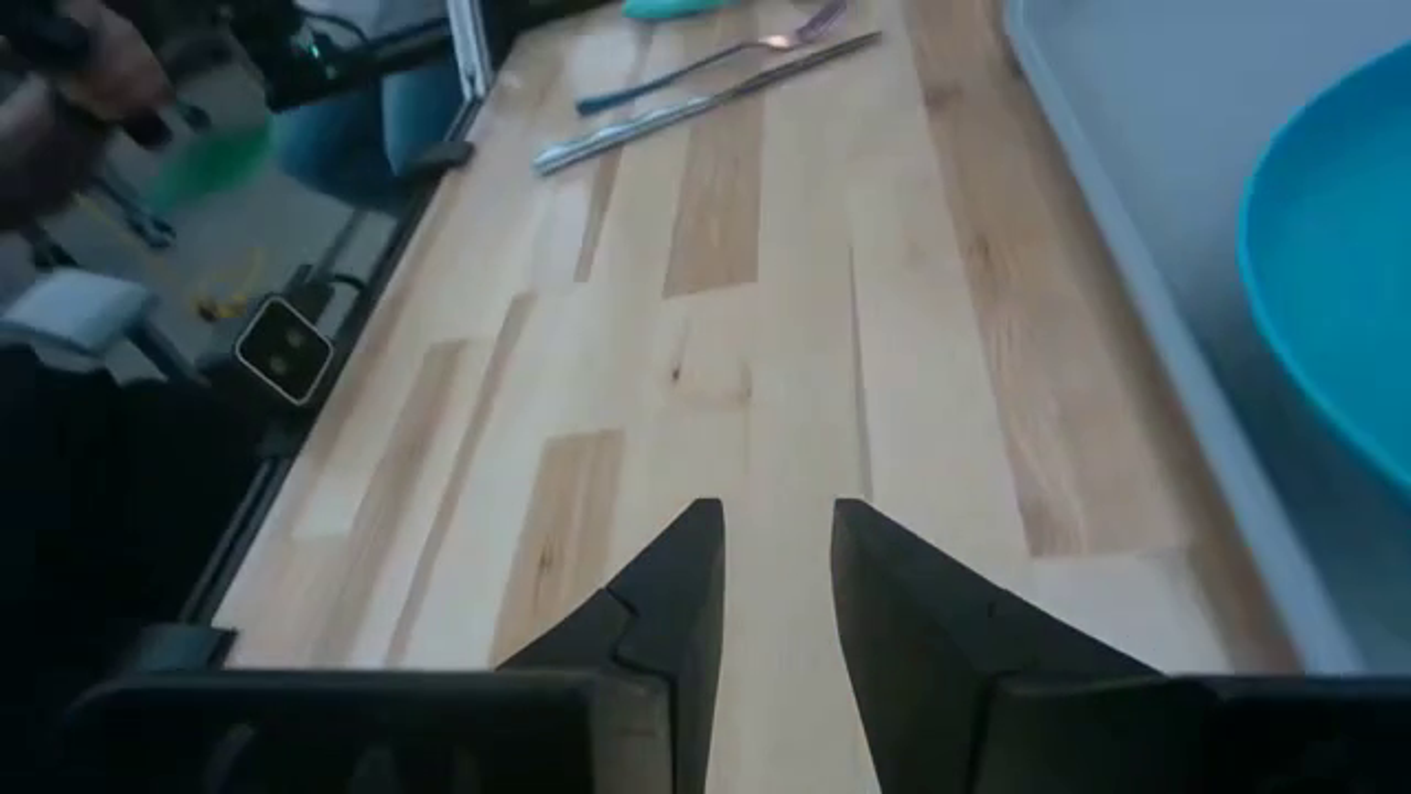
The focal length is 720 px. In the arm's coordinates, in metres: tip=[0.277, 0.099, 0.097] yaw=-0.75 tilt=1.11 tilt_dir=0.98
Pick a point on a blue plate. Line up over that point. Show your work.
Blue plate: pixel (1326, 212)
Where the gripper would land: (870, 741)
Gap right in the image ~ 0.171 m
Gap up in the image ~ 0.141 m
Image right, in the arm's axes = (cos(yaw), sin(yaw)) = (cos(-0.75), sin(-0.75)) = (0.732, -0.682)
Image up, in the arm's axes = (-sin(yaw), cos(yaw)) = (0.682, 0.732)
Move = gap right * image right + gap up * image up = 0.171 * (0.732, -0.682) + 0.141 * (0.682, 0.732) = (0.221, -0.013) m
New position = tip + move = (0.277, 0.099) + (0.221, -0.013) = (0.498, 0.086) m
Distance to move = sqrt(0.221**2 + (-0.013)**2) = 0.221 m
Already lined up (within 0.02 m)? 0.221 >= 0.02, so no
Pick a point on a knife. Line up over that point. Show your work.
Knife: pixel (620, 133)
Where the gripper would land: (870, 741)
Gap right in the image ~ -0.101 m
Gap up in the image ~ 0.361 m
Image right, in the arm's axes = (cos(yaw), sin(yaw)) = (cos(-0.75), sin(-0.75)) = (0.732, -0.682)
Image up, in the arm's axes = (-sin(yaw), cos(yaw)) = (0.682, 0.732)
Move = gap right * image right + gap up * image up = -0.101 * (0.732, -0.682) + 0.361 * (0.682, 0.732) = (0.172, 0.333) m
New position = tip + move = (0.277, 0.099) + (0.172, 0.333) = (0.449, 0.432) m
Distance to move = sqrt(0.172**2 + 0.333**2) = 0.375 m
Already lined up (within 0.02 m)? 0.375 >= 0.02, so no
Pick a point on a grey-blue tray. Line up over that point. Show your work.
Grey-blue tray: pixel (1169, 78)
Where the gripper would land: (870, 741)
Gap right in the image ~ 0.173 m
Gap up in the image ~ 0.262 m
Image right, in the arm's axes = (cos(yaw), sin(yaw)) = (cos(-0.75), sin(-0.75)) = (0.732, -0.682)
Image up, in the arm's axes = (-sin(yaw), cos(yaw)) = (0.682, 0.732)
Move = gap right * image right + gap up * image up = 0.173 * (0.732, -0.682) + 0.262 * (0.682, 0.732) = (0.305, 0.074) m
New position = tip + move = (0.277, 0.099) + (0.305, 0.074) = (0.582, 0.173) m
Distance to move = sqrt(0.305**2 + 0.074**2) = 0.314 m
Already lined up (within 0.02 m)? 0.314 >= 0.02, so no
